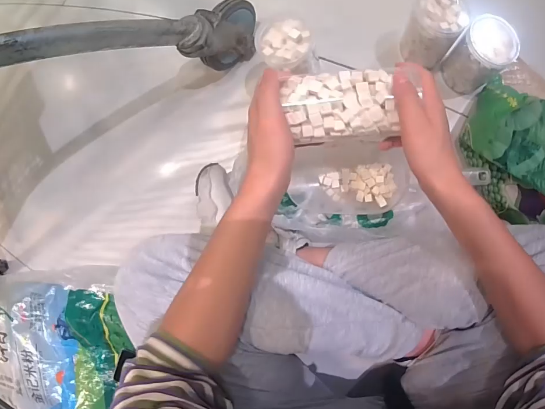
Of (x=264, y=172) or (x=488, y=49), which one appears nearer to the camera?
(x=264, y=172)

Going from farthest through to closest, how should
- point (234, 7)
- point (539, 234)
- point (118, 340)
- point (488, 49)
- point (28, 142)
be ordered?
point (28, 142) → point (118, 340) → point (234, 7) → point (488, 49) → point (539, 234)

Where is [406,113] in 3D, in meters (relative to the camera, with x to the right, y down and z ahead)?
(0.123, -0.085, 0.309)

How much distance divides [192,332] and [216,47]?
382 mm

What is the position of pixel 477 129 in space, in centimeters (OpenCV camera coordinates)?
(28.5, -10.9, 43.6)

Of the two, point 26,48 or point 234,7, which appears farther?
point 234,7

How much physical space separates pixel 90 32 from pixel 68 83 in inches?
16.37

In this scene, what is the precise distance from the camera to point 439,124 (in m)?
0.31

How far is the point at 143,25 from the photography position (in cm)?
36.6

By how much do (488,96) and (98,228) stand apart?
709 mm

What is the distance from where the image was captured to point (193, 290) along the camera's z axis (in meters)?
0.35

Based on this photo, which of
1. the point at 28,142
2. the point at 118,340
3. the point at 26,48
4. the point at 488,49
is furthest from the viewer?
the point at 28,142

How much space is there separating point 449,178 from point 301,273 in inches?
8.55

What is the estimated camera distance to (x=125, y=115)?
2.059ft

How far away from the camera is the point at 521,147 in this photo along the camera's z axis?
36.6 cm

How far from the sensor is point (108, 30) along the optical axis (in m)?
0.34

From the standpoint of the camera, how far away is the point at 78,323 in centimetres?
55.8

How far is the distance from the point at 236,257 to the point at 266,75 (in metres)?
0.18

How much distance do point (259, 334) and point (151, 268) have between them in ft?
0.48

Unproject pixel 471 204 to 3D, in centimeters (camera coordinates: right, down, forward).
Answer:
(18.3, -0.1, 29.4)

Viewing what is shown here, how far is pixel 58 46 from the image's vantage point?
30.7 centimetres

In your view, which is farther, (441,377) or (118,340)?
(118,340)

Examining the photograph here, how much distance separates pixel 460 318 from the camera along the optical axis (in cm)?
37.0
